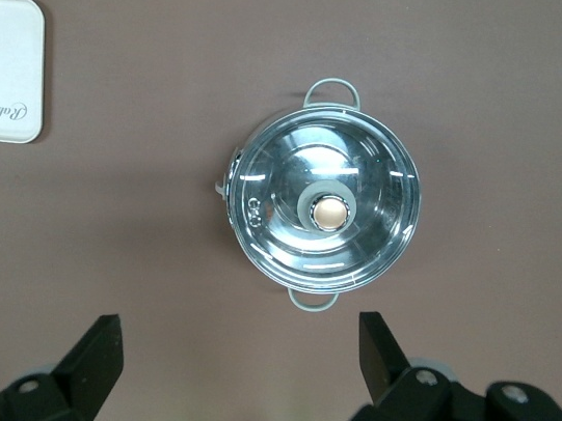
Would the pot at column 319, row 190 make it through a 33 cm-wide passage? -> yes
